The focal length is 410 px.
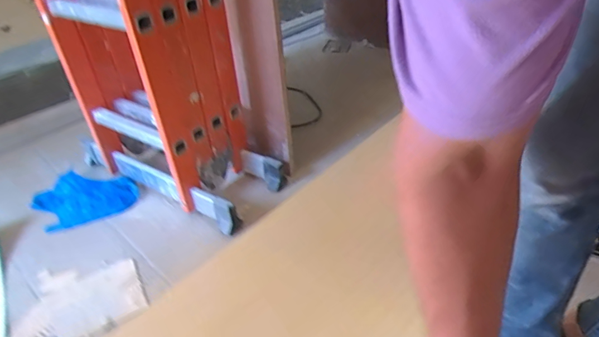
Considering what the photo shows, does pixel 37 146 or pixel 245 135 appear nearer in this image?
pixel 245 135

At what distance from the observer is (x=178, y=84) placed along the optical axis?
0.881 m

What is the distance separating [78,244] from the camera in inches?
37.20

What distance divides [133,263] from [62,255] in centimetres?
16.7

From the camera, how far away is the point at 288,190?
106.1 centimetres

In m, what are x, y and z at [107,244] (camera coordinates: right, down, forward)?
(-0.437, 0.174, 0.937)

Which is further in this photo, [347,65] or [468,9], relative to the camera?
[347,65]

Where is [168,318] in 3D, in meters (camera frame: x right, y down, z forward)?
(-0.243, 0.277, 0.760)

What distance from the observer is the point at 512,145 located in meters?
0.283

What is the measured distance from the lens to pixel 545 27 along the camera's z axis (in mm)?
206

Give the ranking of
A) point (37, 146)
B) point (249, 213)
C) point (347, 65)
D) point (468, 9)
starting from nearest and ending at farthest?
point (468, 9)
point (249, 213)
point (37, 146)
point (347, 65)

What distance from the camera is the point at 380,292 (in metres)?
0.780

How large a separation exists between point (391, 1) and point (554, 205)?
28.8 centimetres

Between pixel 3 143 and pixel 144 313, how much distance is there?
0.877 metres

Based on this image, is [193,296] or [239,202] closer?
[193,296]

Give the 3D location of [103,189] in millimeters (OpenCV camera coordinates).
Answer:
(-499, 55, 1046)

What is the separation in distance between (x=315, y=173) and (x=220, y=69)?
362mm

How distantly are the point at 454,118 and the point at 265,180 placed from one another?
0.849 meters

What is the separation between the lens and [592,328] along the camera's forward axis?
0.592m

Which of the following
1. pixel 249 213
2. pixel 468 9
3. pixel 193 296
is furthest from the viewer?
pixel 249 213

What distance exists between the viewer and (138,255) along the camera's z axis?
911 mm

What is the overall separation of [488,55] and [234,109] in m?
0.837

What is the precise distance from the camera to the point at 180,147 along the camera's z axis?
35.52 inches
